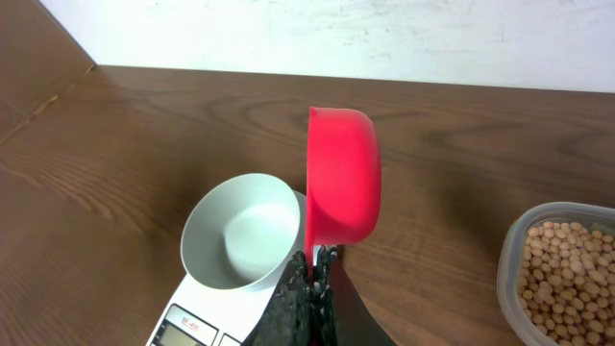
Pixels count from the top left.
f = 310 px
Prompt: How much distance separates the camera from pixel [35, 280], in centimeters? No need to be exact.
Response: It's roughly 44cm from the lens.

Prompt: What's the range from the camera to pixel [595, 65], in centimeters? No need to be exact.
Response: It's roughly 35cm from the lens.

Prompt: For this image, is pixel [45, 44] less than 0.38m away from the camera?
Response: No.

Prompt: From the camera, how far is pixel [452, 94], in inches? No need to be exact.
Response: Roughly 17in.

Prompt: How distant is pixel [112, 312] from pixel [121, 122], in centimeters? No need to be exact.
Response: Best guess: 41cm.

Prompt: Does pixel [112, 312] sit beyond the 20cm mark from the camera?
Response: Yes.

